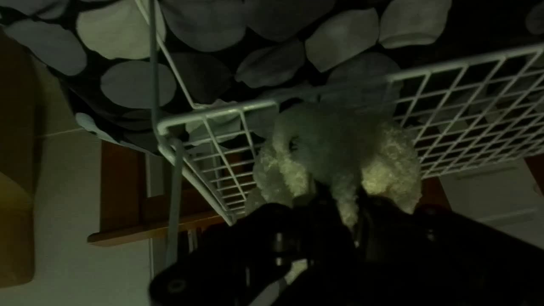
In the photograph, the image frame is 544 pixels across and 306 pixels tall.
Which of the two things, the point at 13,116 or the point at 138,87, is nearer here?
the point at 138,87

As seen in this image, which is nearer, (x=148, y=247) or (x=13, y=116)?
(x=13, y=116)

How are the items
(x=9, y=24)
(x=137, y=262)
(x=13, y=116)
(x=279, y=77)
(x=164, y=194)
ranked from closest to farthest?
1. (x=9, y=24)
2. (x=279, y=77)
3. (x=164, y=194)
4. (x=13, y=116)
5. (x=137, y=262)

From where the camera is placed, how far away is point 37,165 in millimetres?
1454

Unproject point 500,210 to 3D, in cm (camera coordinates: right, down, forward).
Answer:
(92.0, 22.8, 127.3)

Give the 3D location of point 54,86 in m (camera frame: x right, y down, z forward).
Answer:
(-1.035, -0.320, 1.468)

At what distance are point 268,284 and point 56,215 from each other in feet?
5.255

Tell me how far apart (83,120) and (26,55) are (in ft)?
3.392

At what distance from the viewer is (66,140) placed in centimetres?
150.2

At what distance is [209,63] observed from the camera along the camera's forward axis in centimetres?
38.5

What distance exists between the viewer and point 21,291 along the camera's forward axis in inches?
49.84

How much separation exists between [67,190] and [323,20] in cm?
149.7

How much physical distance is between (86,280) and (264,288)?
150.3 cm

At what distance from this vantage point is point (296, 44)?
37.0 centimetres

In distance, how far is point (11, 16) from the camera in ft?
0.991

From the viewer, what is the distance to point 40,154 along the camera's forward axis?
1471mm

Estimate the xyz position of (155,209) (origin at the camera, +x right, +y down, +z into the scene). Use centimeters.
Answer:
(-21.7, 10.1, 57.2)

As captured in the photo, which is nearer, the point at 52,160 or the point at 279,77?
the point at 279,77

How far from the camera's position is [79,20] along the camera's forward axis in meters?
0.310

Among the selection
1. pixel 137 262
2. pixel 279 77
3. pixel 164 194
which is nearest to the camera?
pixel 279 77

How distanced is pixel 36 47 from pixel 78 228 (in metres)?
1.262

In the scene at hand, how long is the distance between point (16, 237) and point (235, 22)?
4.816 feet

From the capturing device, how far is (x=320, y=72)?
0.421 metres
